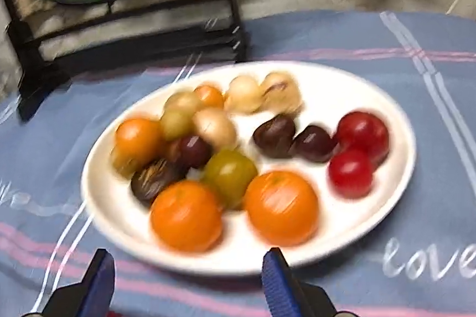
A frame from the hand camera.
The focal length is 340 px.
- I'm curious how wide the dark brown fruit @ <275, 134> is.
a) 1.2 in
b) 0.6 in
- a
- distance camera the red tomato @ <349, 169>
a) 7.8 in
b) 13.2 in
- a
- how far away is the white plate @ <331, 92> from the camera in this shot
a) 11.6 in
b) 4.1 in
c) 6.9 in
- a
- Depth of the dark brown fruit @ <275, 134> from the viewer?
a) 9.8 in
b) 5.1 in
- a
